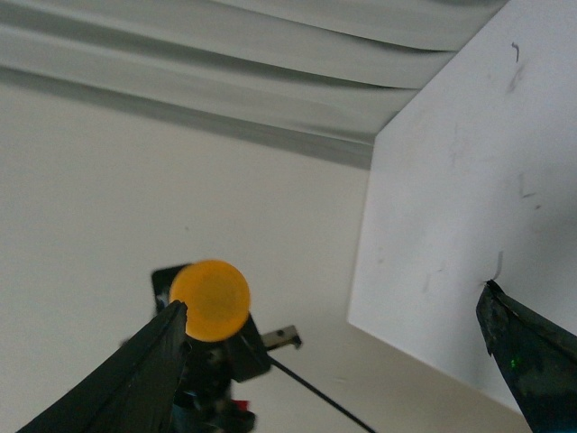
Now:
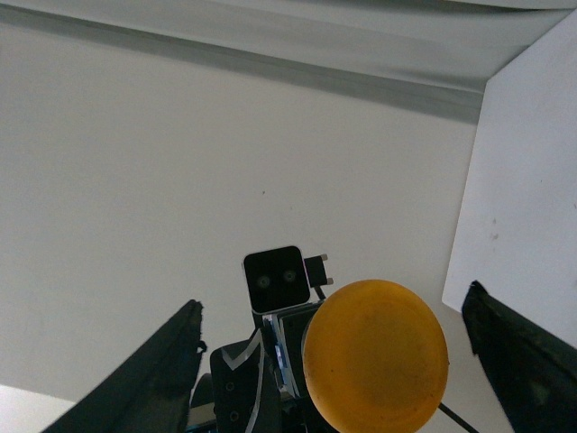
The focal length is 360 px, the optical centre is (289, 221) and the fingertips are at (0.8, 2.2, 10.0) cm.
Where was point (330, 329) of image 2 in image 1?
[184, 282]
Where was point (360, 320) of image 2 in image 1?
[200, 278]
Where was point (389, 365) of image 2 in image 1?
[214, 300]
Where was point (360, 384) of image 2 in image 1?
[199, 309]
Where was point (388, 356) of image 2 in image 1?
[214, 296]
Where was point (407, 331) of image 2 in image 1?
[225, 284]
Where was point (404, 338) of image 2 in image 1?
[224, 287]
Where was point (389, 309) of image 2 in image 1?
[216, 272]
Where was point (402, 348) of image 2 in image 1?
[222, 292]
